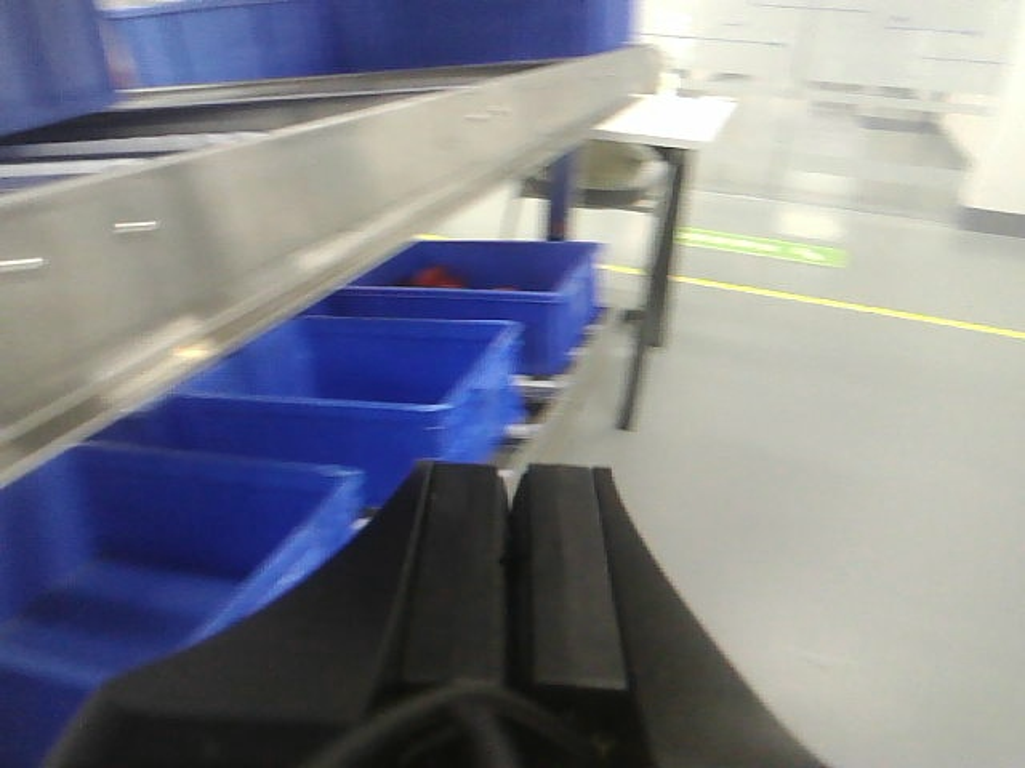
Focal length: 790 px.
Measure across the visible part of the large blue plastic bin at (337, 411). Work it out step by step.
Physical size: about 52.1 cm
Edge pixels: (171, 408), (521, 415)
Size in pixels = sqrt((521 - 171)^2 + (415 - 408)^2) = 350 px
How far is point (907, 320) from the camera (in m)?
2.693
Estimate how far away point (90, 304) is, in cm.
35.1
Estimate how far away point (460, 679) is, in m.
0.074
